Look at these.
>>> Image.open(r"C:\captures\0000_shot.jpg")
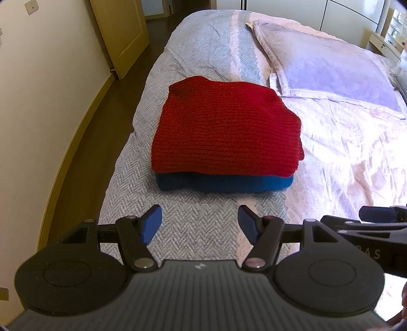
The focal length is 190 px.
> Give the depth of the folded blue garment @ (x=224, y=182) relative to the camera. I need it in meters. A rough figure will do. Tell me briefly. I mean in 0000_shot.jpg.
Estimated at 0.35 m.
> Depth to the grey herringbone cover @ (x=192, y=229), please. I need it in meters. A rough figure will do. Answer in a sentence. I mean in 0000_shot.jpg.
The depth is 0.32 m.
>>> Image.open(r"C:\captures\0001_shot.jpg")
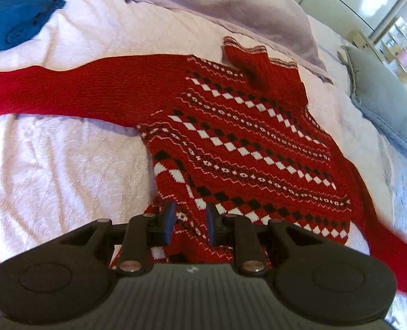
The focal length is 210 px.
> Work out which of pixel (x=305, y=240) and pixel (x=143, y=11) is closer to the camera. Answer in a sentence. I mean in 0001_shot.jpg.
Pretty sure it's pixel (x=305, y=240).
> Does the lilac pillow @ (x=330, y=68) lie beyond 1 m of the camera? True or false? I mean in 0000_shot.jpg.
false
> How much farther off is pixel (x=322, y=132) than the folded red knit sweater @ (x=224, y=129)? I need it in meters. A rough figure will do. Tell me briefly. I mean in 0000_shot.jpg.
Looks like 0.15 m.
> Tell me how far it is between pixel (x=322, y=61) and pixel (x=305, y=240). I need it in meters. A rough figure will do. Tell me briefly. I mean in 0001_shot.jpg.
Roughly 0.63 m in a straight line.
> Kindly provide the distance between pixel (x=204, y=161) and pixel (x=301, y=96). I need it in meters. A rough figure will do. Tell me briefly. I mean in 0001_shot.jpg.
Roughly 0.29 m in a straight line.
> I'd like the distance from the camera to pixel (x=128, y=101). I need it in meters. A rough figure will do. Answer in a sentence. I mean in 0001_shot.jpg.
The depth is 0.27 m.
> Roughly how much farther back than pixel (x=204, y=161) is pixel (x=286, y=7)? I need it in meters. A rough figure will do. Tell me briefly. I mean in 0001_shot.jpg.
Looks like 0.19 m.
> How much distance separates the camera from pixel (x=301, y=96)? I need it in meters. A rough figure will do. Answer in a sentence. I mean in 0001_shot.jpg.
The camera is 0.41 m from pixel (x=301, y=96).
